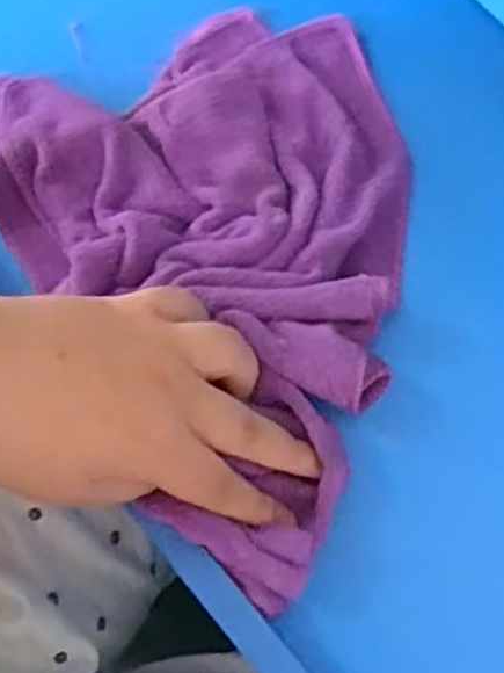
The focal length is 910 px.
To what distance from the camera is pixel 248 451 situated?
0.364m

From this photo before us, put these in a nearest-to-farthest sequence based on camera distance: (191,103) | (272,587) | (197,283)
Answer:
(272,587) → (197,283) → (191,103)

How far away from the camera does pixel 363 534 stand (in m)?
0.388

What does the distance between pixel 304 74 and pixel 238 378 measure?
0.538ft

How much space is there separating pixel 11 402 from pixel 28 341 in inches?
0.98

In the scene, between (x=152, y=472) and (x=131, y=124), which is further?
(x=131, y=124)

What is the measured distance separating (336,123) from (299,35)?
0.054 meters

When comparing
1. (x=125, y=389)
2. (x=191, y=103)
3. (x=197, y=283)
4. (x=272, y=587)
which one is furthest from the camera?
(x=191, y=103)

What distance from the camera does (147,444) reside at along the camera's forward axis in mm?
317

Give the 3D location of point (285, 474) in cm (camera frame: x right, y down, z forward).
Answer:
(1.4, 5.8, 37.8)

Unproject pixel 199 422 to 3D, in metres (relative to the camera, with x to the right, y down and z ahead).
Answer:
(-0.019, 0.033, 0.338)

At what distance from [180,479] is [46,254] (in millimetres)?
150

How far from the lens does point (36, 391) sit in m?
0.308

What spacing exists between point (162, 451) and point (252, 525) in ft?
0.212

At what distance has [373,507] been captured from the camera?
0.394 meters

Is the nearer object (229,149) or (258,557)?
(258,557)

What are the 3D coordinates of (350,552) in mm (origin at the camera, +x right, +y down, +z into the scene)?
(42, 93, 383)

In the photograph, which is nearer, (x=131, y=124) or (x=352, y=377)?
(x=352, y=377)

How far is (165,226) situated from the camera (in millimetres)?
417

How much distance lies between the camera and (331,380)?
1.229 feet

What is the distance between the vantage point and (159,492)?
361 mm

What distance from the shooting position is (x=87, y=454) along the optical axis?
1.039 feet

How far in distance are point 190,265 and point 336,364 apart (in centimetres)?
7.9
